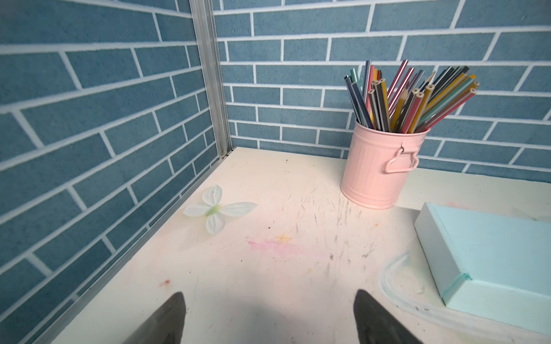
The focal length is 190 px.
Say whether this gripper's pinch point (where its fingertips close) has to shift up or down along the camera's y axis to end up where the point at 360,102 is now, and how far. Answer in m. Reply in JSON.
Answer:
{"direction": "up", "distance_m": 0.153}

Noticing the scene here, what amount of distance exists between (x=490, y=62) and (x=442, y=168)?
0.19m

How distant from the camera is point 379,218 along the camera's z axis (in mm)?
295

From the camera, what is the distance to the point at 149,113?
0.33 m

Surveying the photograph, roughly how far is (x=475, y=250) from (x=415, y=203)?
13.1cm

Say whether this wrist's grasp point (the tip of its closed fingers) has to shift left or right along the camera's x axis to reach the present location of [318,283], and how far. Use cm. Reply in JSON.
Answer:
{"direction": "right", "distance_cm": 5.8}

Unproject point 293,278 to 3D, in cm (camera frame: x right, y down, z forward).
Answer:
(2.9, 9.9, 22.6)

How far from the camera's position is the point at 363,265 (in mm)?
236

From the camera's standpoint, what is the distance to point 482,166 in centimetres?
40.4

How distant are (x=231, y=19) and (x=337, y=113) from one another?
0.951 ft

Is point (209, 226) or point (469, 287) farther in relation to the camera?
point (209, 226)

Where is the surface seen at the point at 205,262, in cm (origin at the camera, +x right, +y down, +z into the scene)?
(-7.9, 8.9, 24.7)

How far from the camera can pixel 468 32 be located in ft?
1.02

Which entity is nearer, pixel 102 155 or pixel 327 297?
pixel 327 297

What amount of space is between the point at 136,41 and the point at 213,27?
188 millimetres

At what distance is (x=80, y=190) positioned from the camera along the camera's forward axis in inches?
9.67

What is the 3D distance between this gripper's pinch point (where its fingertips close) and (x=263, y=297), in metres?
0.13

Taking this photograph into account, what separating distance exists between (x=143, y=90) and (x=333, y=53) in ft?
1.15

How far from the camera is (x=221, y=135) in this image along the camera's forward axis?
52.5 centimetres

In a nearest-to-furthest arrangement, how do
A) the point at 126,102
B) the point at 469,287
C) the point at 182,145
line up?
1. the point at 469,287
2. the point at 126,102
3. the point at 182,145

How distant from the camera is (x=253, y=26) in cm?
39.6

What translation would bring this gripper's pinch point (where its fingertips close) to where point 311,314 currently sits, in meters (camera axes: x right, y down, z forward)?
(0.044, 0.069, 0.101)

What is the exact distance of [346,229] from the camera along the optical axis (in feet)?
0.92

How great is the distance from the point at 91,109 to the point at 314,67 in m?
0.38

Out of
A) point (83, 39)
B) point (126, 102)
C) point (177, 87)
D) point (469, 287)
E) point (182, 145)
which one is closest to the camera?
point (469, 287)

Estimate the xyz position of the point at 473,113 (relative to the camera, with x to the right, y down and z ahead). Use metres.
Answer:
(0.387, -0.131, 0.364)

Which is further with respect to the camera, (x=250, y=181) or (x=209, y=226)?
(x=250, y=181)
